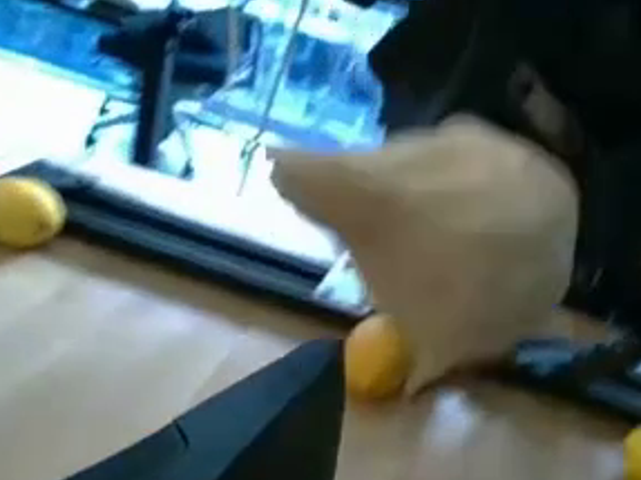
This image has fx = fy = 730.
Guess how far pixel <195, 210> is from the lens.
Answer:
0.728 metres
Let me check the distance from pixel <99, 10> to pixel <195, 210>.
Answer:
1.286 metres
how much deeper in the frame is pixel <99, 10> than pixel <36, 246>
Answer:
1.203 metres
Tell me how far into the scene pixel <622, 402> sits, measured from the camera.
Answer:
0.571 metres
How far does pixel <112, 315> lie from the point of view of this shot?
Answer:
0.568 metres
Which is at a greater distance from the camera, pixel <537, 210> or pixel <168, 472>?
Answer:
pixel <537, 210>
